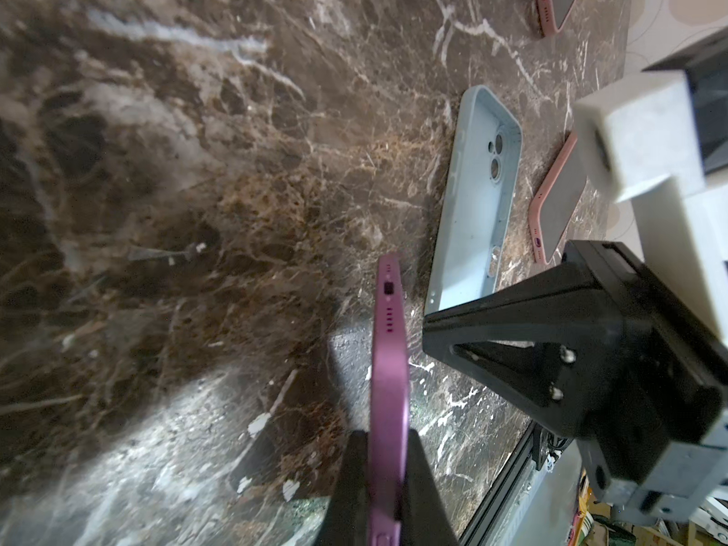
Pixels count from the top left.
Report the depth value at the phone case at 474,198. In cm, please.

About 20.7 cm from the camera.

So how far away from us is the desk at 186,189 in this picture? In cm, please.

About 10.0 cm.

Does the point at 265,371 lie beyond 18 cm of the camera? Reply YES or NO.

NO

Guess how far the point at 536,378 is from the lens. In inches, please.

Somewhere near 5.8 in.

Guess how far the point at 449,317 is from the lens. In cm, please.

The point at 449,317 sits about 14.9 cm away.

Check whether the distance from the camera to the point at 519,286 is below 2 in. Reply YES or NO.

NO

